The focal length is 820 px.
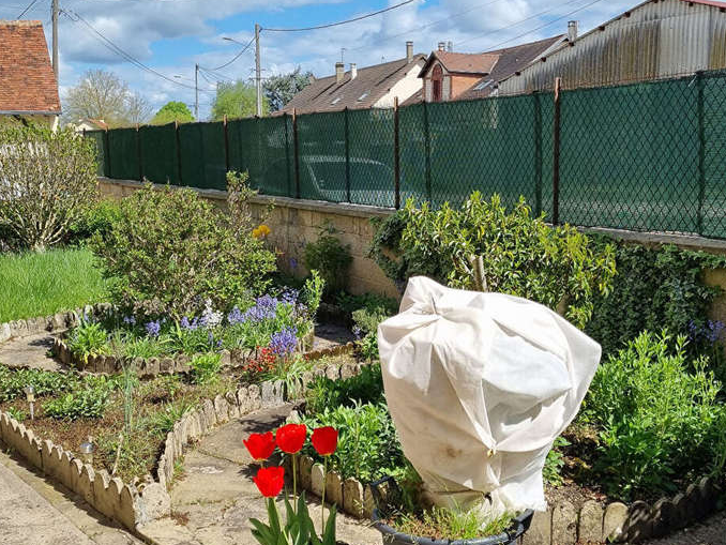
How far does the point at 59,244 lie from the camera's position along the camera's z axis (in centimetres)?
1448

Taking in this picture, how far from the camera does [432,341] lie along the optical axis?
3005 mm

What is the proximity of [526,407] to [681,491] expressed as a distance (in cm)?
184

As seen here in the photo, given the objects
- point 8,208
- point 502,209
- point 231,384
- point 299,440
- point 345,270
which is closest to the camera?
point 299,440

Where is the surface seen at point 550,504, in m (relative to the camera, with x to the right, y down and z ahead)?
(0.98, 1.22, 4.28)

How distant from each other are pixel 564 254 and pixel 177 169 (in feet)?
42.3

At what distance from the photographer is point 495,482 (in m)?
3.17

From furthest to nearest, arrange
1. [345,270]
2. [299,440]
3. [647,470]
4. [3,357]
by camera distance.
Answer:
1. [345,270]
2. [3,357]
3. [647,470]
4. [299,440]

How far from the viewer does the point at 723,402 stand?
18.0ft

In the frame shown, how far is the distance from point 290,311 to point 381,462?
3815 millimetres

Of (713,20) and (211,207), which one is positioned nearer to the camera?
(211,207)

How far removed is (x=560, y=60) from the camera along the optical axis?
926 inches

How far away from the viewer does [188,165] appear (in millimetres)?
16503

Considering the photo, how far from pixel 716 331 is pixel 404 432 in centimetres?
377

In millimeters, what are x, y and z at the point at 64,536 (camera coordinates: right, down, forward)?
(-1666, 1478, 4568)

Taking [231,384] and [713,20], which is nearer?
[231,384]

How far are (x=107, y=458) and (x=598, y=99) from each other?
506 cm

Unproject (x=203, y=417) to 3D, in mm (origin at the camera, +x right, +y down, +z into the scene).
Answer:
(-1177, 1071, 6069)

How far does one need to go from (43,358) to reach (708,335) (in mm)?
6195

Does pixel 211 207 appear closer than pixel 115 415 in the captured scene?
No

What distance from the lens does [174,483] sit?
5137 millimetres

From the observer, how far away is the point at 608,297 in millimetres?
6779

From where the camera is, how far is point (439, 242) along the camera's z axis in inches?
218
